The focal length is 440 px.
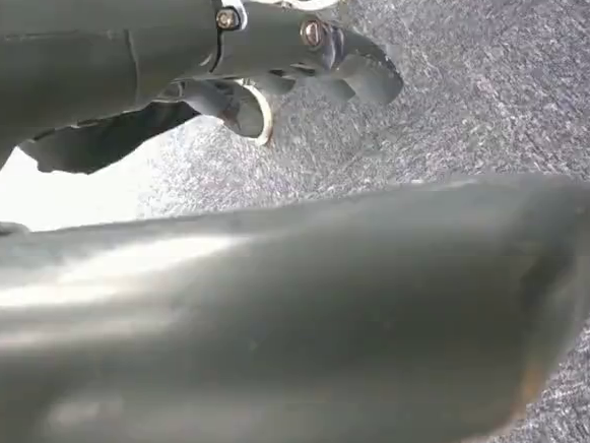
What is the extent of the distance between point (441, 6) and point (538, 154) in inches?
10.94

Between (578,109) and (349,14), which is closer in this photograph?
(578,109)

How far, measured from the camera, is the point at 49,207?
1320 mm

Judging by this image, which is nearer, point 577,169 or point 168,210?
point 577,169

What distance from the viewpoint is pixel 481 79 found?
569 millimetres

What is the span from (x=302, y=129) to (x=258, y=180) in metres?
0.116

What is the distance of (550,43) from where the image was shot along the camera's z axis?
0.527 meters

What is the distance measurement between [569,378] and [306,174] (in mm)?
435

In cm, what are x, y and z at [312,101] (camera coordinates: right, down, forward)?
(2.7, -20.5, 74.7)

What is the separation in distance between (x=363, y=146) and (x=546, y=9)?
27.2 centimetres

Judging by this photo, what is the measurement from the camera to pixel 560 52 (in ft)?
1.698

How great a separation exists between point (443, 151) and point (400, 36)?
21.5 cm

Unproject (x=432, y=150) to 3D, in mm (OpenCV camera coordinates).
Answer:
(178, -92, 584)

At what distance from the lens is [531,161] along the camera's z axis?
0.504 metres

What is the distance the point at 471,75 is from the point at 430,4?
152 millimetres

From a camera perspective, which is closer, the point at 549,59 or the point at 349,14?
the point at 549,59

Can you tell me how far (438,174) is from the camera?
1.868 feet

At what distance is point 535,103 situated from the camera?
519mm

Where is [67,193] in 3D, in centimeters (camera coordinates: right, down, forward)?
(-68.7, -8.4, 126.3)

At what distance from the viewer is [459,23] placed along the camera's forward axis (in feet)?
2.008

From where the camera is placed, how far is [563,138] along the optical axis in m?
0.489
